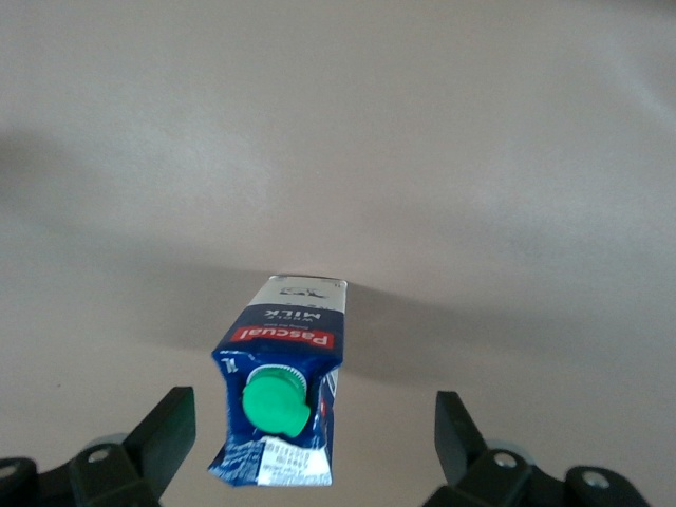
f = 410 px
(1) Figure out whether the milk near (280, 380) lies left or right of the hand.
Solution: left
(2) Would the hand remain short of the milk near (280, 380) following a 4 inches forward move along its axis? (Y/N)
Solution: N
